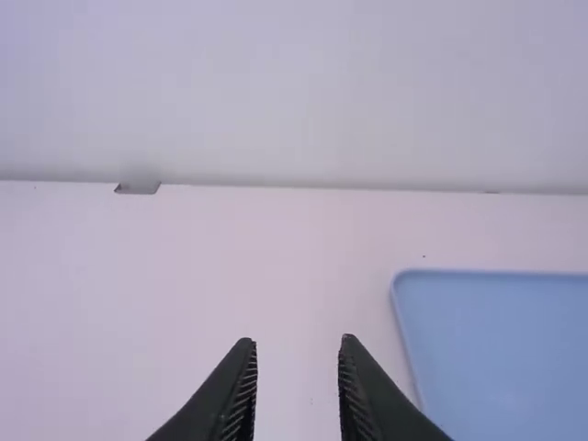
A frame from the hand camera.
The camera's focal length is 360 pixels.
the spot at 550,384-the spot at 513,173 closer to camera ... The spot at 550,384.
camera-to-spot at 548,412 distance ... 0.293 meters.
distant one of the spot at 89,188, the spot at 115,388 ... The spot at 89,188.
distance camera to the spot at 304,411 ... 0.289 meters.
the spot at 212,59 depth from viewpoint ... 0.490 meters.
